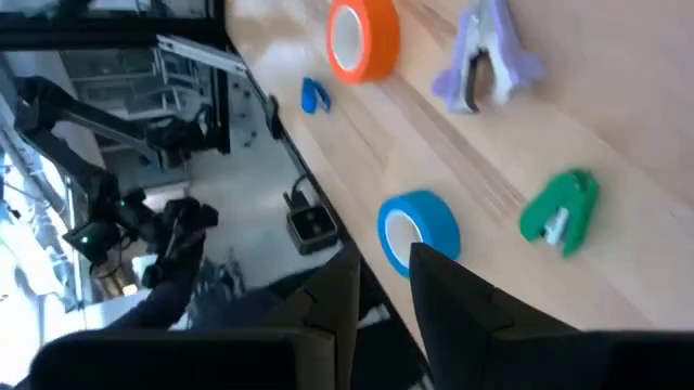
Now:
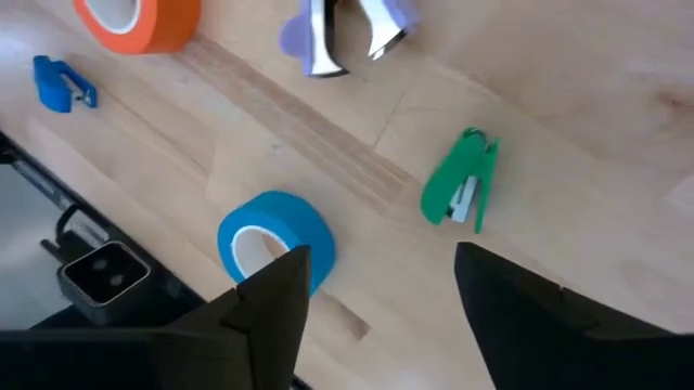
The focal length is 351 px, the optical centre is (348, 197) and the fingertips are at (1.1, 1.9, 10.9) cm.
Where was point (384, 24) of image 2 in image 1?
[504, 79]
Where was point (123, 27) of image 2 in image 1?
[349, 66]
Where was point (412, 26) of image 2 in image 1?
[527, 82]
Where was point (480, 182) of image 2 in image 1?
[570, 214]
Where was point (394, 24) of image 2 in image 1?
[509, 80]
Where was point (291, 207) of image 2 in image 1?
[431, 205]
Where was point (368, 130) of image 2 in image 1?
[497, 156]
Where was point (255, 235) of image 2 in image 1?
[403, 220]
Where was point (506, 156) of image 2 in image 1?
[607, 197]
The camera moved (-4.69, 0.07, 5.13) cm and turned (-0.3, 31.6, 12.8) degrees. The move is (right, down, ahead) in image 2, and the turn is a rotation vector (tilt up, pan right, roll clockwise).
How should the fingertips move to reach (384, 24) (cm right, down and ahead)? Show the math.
Match in image 1: (504, 79)
Lens distortion: small
With the camera's turn undone = (504, 79) rotated by (0.3, -31.6, -12.8) degrees = (274, 76)
Disparity in x = 274 - 384 = -110 px
Pixels from centre = 274 - 348 = -74 px
Depth = (focal length × move right - pixels from centre × move ahead) / disparity = (351 × (-4.69) - (-74) × 5.13) / (-110) = (-1646.19 - (-379.62)) / (-110) = -1266.57 / (-110) = 11.5 cm
Right of the camera = (x - centre x) × depth / focal length = (384 - 348) × 11.5 / 351 = 1.2 cm
Down from the camera = (y - centre y) × depth / focal length = (24 - 197) × 11.5 / 351 = -5.7 cm
From the fingertips = (right, down, depth) - fingertips = (1.2, -5.7, 11.5) - (1.1, 1.9, 10.9) = (0.1, -7.6, 0.6) cm
Between the fingers? no
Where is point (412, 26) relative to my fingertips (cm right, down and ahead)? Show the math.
Match in image 1: (527, 82)
Lens distortion: small
With the camera's turn undone = (527, 82) rotated by (0.3, -31.6, -12.8) degrees = (295, 78)
Disparity in x = 295 - 412 = -117 px
Pixels from centre = 295 - 348 = -53 px
Depth = (focal length × move right - pixels from centre × move ahead) / disparity = (351 × (-4.69) - (-53) × 5.13) / (-117) = (-1646.19 - (-271.89)) / (-117) = -1374.3 / (-117) = 11.7 cm
Right of the camera = (x - centre x) × depth / focal length = (412 - 348) × 11.7 / 351 = 2.1 cm
Down from the camera = (y - centre y) × depth / focal length = (26 - 197) × 11.7 / 351 = -5.7 cm
From the fingertips = (right, down, depth) - fingertips = (2.1, -5.7, 11.7) - (1.1, 1.9, 10.9) = (1.0, -7.6, 0.8) cm
Between the fingers? no
